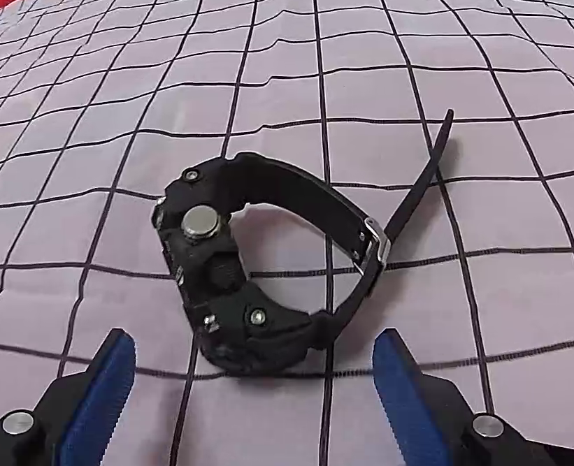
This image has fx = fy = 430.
Please report the distance between the lens and the black wristwatch located at <266, 265>. Use centimeters. Round it. 15
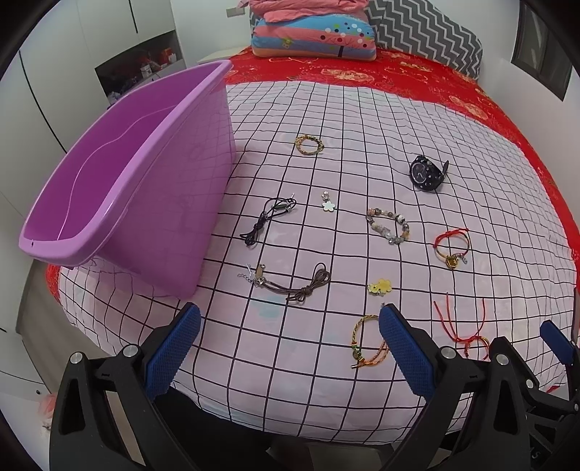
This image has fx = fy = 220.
Please report the distance between the lens and point <123, 324>. Use centimeters. Round it. 24
